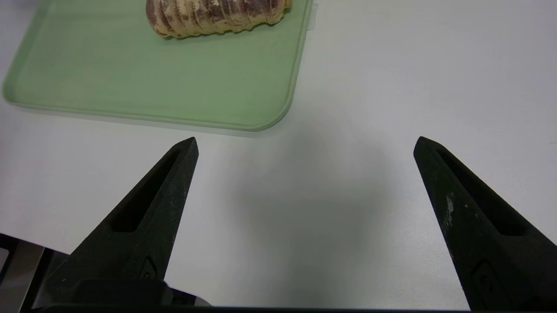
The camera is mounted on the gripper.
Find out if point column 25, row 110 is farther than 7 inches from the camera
yes
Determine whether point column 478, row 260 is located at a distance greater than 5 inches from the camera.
no
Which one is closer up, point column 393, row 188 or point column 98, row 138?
point column 393, row 188
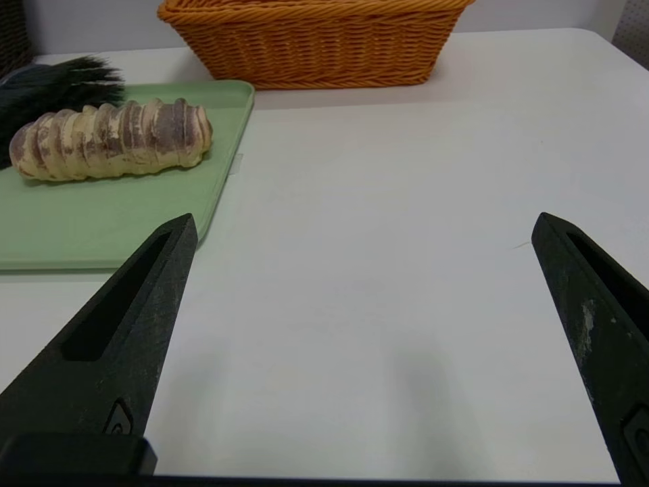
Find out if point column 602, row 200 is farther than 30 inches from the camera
no
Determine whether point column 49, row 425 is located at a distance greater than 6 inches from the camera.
no
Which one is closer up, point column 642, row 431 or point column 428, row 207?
point column 642, row 431
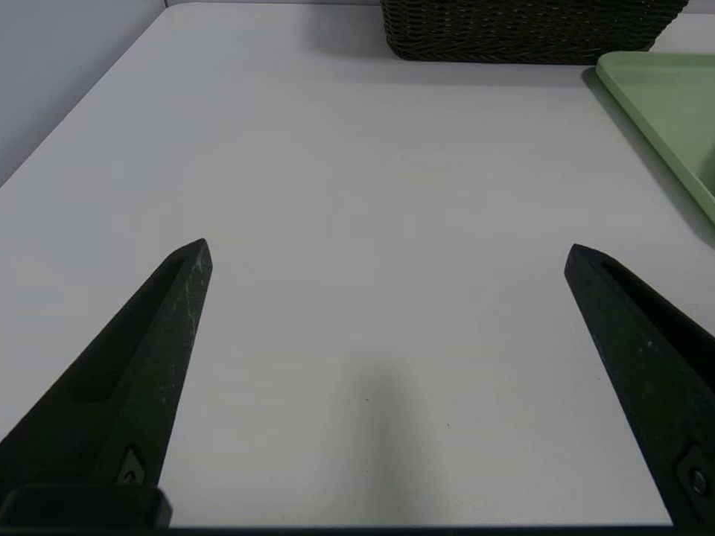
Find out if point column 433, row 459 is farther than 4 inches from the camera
yes
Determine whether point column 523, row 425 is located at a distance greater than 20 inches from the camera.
no
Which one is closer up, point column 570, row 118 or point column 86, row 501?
point column 86, row 501
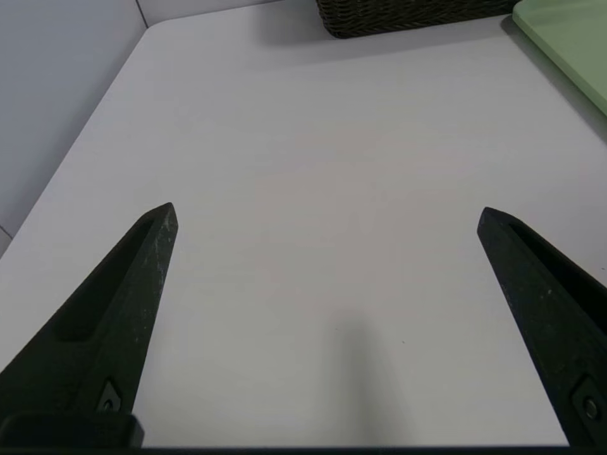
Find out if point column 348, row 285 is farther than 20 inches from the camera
no
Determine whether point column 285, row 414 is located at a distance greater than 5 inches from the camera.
yes
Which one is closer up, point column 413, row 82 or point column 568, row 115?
point column 568, row 115
